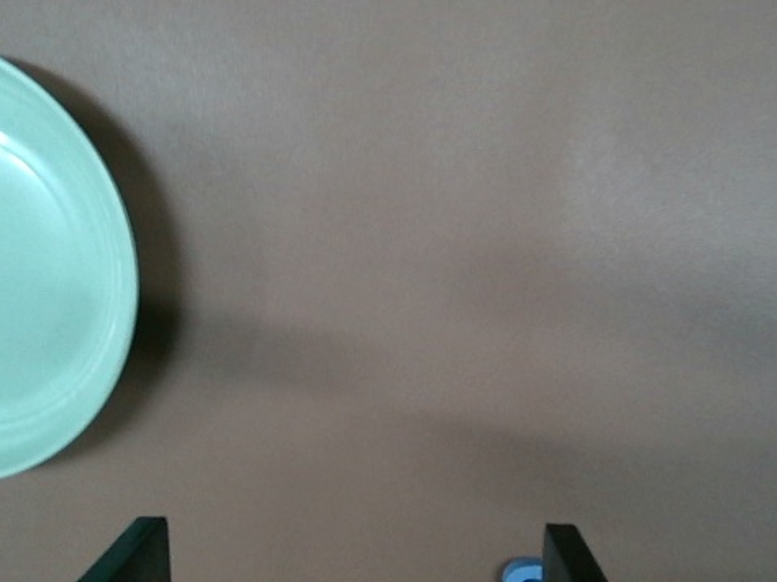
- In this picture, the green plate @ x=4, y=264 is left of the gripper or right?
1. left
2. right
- 1
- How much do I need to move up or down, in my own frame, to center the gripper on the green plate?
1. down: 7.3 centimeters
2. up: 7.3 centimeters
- 2
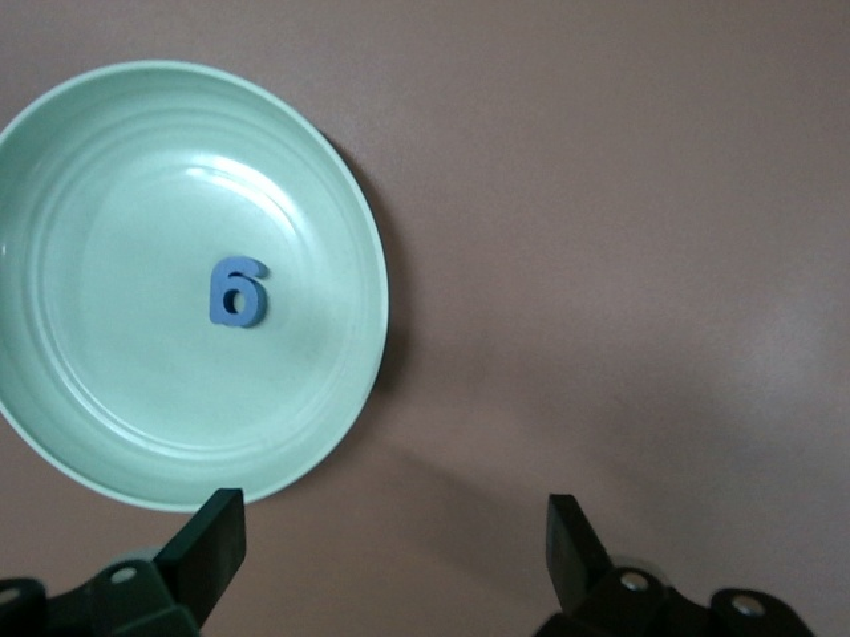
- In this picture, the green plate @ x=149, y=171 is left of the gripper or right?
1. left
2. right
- 1
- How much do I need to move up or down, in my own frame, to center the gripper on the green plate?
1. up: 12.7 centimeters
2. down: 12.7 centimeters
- 1
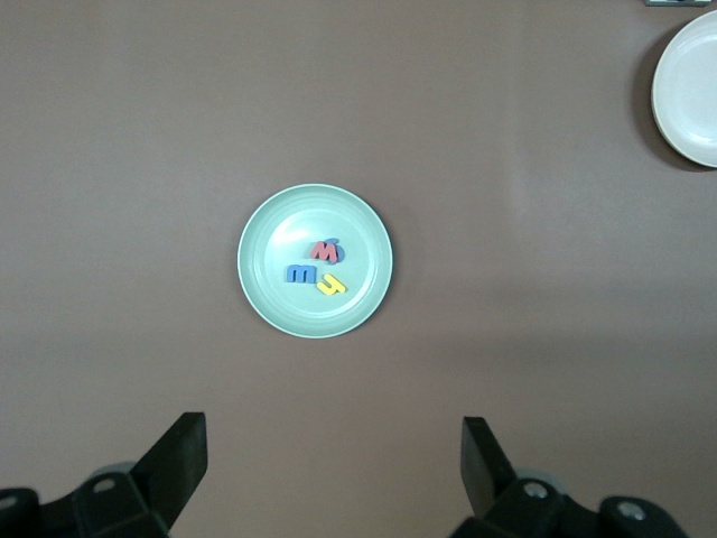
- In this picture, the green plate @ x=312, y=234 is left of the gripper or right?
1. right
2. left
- 2
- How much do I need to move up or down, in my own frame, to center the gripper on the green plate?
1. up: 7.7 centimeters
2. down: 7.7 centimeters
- 1
